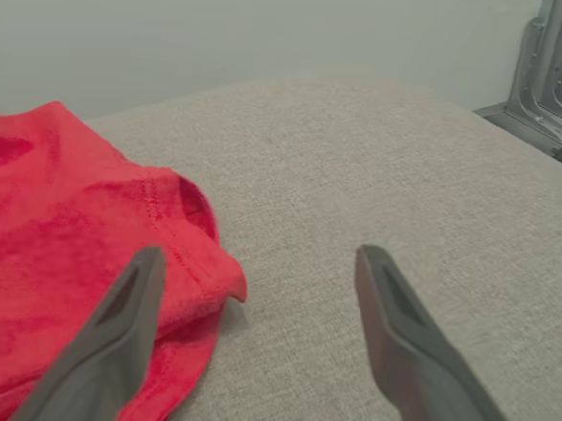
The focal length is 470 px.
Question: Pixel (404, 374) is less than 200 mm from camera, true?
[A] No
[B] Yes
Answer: [B]

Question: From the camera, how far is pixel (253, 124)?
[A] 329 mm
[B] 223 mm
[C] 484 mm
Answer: [A]

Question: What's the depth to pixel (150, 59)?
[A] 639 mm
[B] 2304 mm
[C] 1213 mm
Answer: [A]

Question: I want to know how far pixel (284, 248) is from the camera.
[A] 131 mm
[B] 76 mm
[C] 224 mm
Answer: [C]

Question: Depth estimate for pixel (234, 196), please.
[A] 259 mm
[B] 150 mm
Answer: [A]

